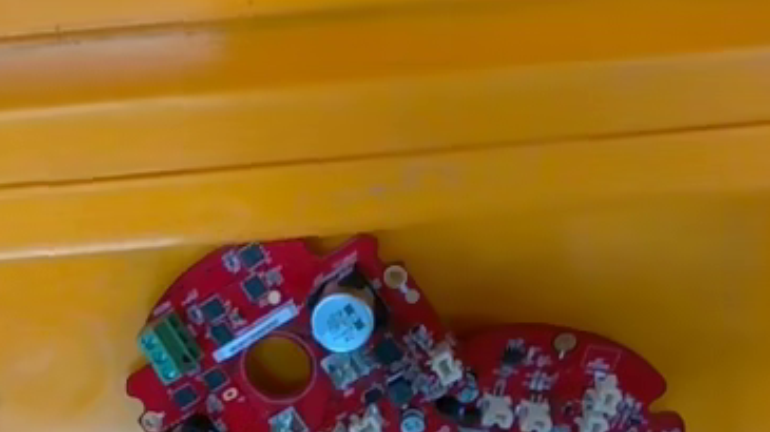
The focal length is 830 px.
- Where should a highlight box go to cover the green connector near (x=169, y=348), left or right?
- left
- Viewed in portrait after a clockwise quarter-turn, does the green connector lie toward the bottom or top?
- top
